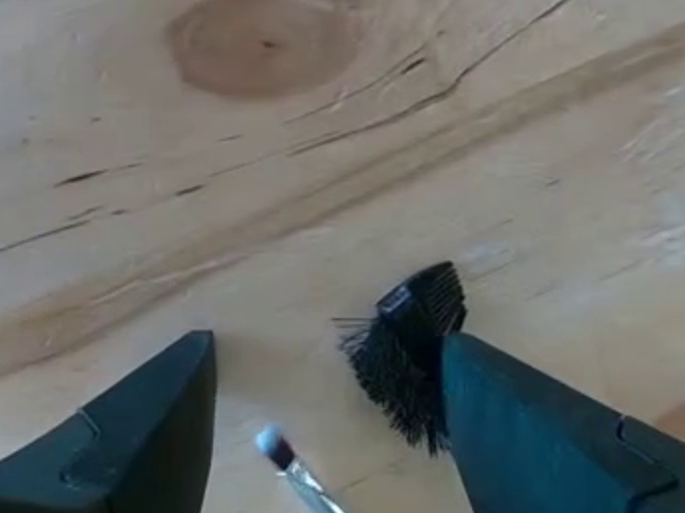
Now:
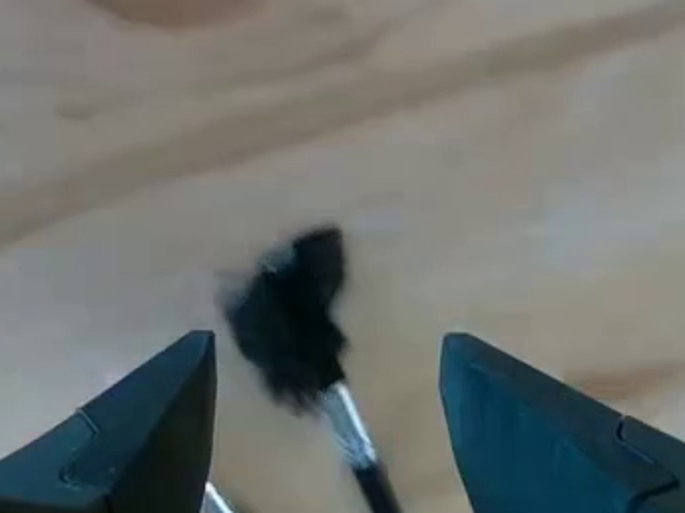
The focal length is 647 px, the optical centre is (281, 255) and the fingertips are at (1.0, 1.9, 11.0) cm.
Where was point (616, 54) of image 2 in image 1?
out of view
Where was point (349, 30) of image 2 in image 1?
[436, 73]
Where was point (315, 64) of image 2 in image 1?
[408, 110]
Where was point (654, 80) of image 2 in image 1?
out of view
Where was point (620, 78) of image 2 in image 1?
out of view
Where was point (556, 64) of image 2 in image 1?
[653, 70]
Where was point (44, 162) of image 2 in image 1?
[165, 237]
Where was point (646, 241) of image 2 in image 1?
out of view
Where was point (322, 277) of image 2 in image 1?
[438, 312]
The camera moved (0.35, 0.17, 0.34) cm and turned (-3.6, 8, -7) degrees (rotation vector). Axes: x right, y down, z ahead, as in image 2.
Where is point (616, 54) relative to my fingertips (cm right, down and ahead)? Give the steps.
Match in image 1: out of view, so can't triangulate
Depth by eye: about 10.6 cm
Right of the camera = (x - centre x) * depth / focal length = (616 - 281) * 10.6 / 647 = 5.5 cm
Down from the camera = (y - centre y) * depth / focal length = (54 - 255) * 10.6 / 647 = -3.3 cm
Offset = (right, down, depth) - fingertips = (5.5, -3.3, 10.6) - (1.0, 1.9, 11.0) = (4.5, -5.2, -0.4) cm
Would closing now pinch that exact spot? no
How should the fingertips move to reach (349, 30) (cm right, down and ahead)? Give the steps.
Match in image 1: (436, 73)
Lens distortion: small
With the camera's turn undone = (436, 73) rotated by (3.6, -8, 7) degrees = (368, 48)
Parallax in x = 368 - 349 = 19 px
Pixels from centre = 368 - 281 = 87 px
Depth = (focal length * move right - pixels from centre * move ahead) / parallax = (647 * 0.35 - 87 * 0.34) / 19 = (226.45 - 29.58) / 19 = 196.87 / 19 = 10.4 cm
Right of the camera = (x - centre x) * depth / focal length = (349 - 281) * 10.4 / 647 = 1.1 cm
Down from the camera = (y - centre y) * depth / focal length = (30 - 255) * 10.4 / 647 = -3.6 cm
Offset = (right, down, depth) - fingertips = (1.1, -3.6, 10.4) - (1.0, 1.9, 11.0) = (0.1, -5.5, -0.6) cm
Would closing now pinch that exact spot? no
